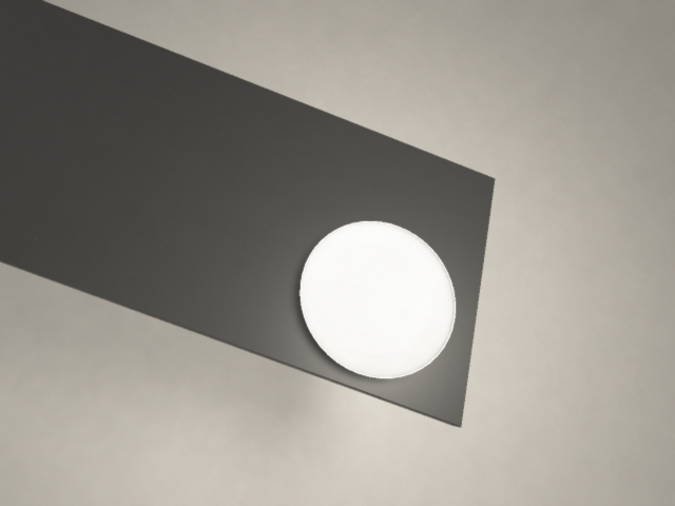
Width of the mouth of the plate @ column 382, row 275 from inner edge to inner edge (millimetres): 262 millimetres
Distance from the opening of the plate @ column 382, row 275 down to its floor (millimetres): 18 millimetres
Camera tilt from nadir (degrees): 25 degrees
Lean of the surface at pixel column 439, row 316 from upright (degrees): 72 degrees
